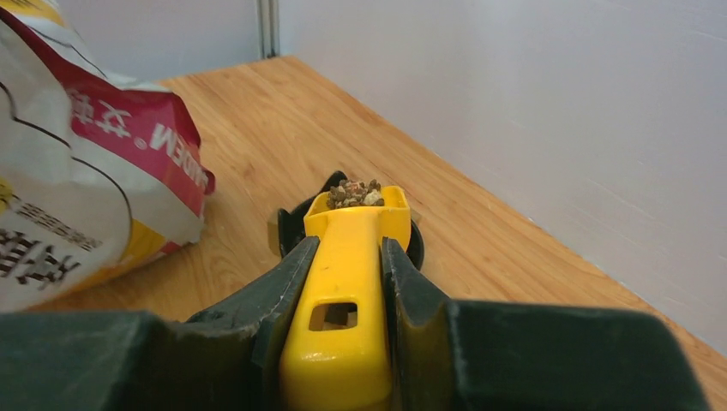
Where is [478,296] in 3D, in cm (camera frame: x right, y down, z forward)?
(11.8, 9.2, 36.3)

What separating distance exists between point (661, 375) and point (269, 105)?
0.603 meters

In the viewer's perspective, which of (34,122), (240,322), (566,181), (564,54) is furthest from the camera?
(566,181)

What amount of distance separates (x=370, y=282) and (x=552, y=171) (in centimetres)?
38.5

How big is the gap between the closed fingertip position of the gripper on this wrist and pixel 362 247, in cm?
2.9

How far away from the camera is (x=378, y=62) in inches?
21.93

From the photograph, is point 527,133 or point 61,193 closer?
point 61,193

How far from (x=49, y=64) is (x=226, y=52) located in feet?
1.927

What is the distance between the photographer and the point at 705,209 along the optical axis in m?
0.317

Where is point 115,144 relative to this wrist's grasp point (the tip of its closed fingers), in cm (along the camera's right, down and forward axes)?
(-15.0, -5.6, 8.4)

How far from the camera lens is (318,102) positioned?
60.8 centimetres

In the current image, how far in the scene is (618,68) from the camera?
1.075 feet

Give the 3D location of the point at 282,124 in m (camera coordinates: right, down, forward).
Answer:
(-0.115, -0.117, 0.547)

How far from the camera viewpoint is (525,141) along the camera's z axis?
1.387ft

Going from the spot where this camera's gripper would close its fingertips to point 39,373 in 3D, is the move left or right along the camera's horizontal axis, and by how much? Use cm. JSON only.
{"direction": "left", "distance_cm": 2.2}

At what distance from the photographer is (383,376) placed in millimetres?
70

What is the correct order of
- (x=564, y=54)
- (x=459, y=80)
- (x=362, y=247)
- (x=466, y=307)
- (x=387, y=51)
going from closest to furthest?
(x=466, y=307)
(x=362, y=247)
(x=564, y=54)
(x=459, y=80)
(x=387, y=51)

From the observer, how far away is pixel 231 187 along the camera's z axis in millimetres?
435

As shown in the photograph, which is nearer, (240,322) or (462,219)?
(240,322)

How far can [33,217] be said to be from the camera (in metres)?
0.195

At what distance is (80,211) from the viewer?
0.713 feet

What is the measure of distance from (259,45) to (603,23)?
633mm

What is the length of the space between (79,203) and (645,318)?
26.5cm

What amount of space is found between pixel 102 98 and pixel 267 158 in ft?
0.849

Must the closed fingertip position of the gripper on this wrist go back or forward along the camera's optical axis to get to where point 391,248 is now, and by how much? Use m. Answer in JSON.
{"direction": "back", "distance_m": 0.024}

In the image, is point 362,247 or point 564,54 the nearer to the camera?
point 362,247

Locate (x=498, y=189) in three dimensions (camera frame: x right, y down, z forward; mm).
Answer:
(179, -18, 474)
